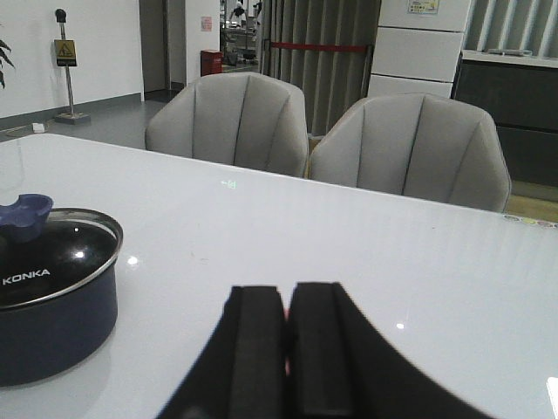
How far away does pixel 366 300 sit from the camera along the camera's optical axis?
54.2 centimetres

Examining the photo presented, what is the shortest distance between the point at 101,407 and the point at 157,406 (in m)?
0.047

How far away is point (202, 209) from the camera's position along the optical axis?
30.14 inches

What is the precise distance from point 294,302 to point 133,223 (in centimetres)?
62.9

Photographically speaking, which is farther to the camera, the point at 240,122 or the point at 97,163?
the point at 240,122

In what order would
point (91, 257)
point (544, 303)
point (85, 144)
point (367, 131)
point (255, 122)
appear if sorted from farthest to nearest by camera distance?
point (255, 122) → point (367, 131) → point (85, 144) → point (544, 303) → point (91, 257)

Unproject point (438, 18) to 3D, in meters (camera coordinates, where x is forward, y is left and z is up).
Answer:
(2.814, -1.056, 1.172)

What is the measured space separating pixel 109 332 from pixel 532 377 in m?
0.432

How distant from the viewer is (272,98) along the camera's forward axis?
122.6cm

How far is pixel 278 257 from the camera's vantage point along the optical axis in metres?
0.626

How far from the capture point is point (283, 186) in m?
0.896

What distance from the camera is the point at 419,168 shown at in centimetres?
113.3

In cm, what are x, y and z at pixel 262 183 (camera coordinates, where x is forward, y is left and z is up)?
(89.9, 2.8, 3.3)

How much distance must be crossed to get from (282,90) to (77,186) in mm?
638

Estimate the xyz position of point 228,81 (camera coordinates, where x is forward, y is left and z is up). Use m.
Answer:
(1.273, 0.141, 0.348)

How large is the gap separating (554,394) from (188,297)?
398 mm

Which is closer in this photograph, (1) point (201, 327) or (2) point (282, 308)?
(2) point (282, 308)

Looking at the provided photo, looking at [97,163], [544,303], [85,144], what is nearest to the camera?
[544,303]

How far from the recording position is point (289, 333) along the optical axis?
4.04 inches

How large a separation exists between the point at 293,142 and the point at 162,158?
1.121 ft

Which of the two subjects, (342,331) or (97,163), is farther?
(97,163)

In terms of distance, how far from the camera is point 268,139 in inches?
48.01

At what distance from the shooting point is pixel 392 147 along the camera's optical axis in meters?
1.151
